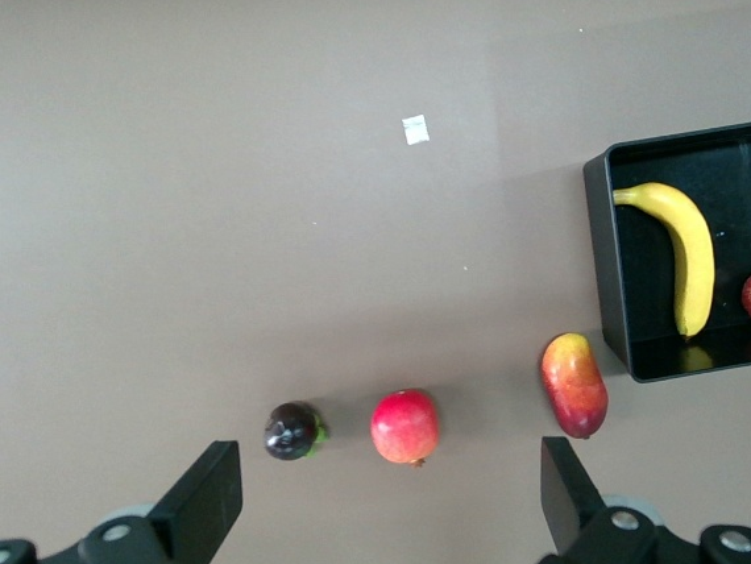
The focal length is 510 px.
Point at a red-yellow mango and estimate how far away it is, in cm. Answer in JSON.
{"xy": [575, 385], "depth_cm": 55.9}
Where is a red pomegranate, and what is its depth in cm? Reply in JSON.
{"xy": [406, 426], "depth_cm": 55.3}
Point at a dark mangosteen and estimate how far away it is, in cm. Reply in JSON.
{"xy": [293, 432], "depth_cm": 56.1}
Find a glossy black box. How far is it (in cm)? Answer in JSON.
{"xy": [609, 252], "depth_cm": 52.4}
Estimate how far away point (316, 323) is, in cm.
60.2
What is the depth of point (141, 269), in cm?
59.6
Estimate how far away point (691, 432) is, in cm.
61.9
